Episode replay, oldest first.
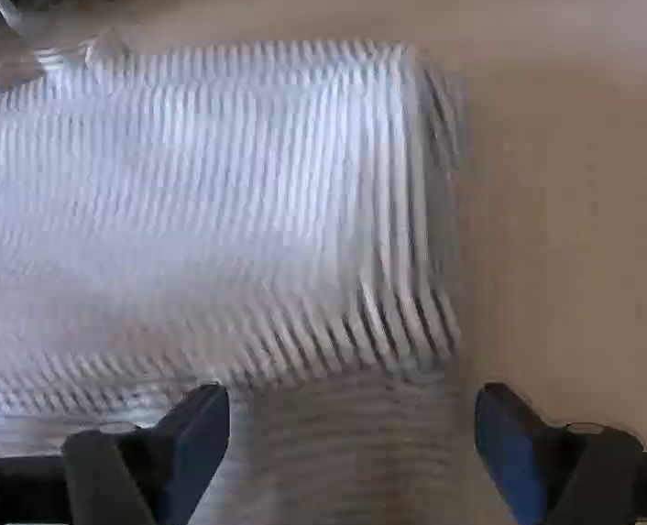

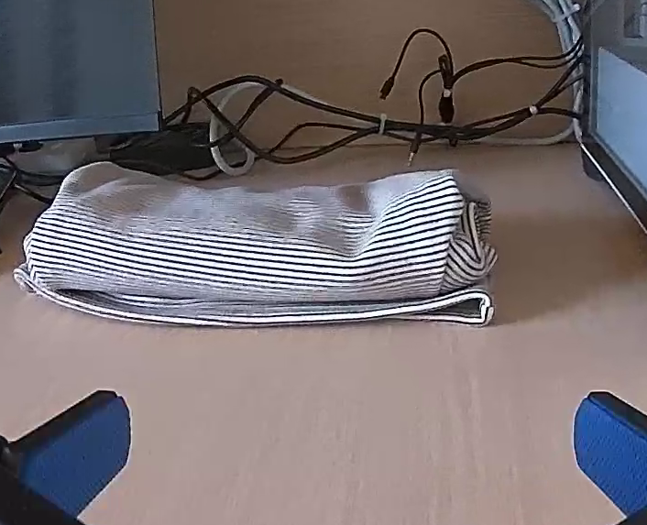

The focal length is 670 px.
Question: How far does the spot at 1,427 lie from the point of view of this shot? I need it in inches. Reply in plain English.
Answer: It's about 13.4 inches away.

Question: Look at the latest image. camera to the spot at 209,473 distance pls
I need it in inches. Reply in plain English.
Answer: The camera is 12.0 inches from the spot at 209,473.

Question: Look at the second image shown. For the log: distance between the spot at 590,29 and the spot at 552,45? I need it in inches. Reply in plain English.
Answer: The distance is about 2.9 inches.

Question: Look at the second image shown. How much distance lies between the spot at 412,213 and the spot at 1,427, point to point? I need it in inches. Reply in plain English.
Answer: Roughly 10.1 inches in a straight line.

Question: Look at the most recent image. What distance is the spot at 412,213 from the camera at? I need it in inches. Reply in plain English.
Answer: It's 14.9 inches away.

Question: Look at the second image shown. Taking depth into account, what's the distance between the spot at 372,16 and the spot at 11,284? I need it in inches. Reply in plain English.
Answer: Around 17.0 inches.

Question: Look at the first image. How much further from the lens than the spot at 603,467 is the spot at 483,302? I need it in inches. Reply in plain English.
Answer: 4.5 inches farther.

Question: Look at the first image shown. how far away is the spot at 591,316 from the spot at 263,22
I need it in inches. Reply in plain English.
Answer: It's about 7.8 inches.

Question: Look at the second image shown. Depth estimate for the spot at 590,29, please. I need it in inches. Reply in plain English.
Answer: Maybe 22.9 inches.

